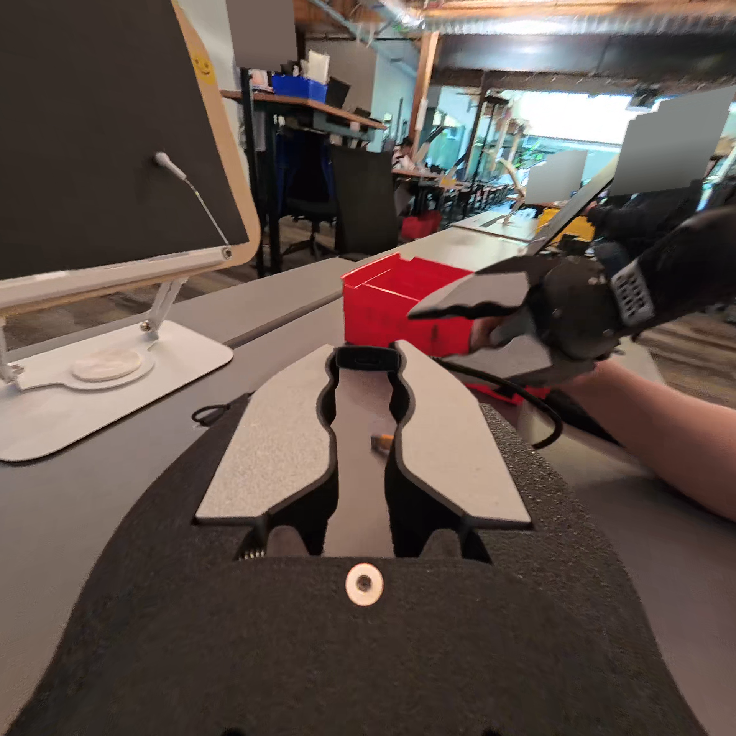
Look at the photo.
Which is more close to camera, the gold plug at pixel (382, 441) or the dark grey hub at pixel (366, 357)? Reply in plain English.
That's the dark grey hub.
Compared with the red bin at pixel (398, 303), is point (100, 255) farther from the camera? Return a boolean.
false
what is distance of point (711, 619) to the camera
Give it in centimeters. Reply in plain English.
It's 22.3 cm away.
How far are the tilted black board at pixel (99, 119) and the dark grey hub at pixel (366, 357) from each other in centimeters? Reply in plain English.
Straight line: 31.0 cm.
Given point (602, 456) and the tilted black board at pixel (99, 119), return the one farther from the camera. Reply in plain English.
Looks like point (602, 456).
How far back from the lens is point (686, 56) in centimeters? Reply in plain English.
About 402.2 cm from the camera.
